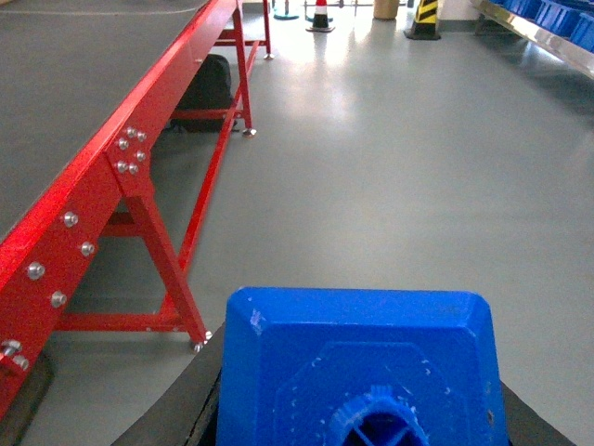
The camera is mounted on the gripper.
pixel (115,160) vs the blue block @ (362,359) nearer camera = The blue block @ (362,359)
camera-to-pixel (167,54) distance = 0.920 m
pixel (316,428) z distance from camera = 0.061 m
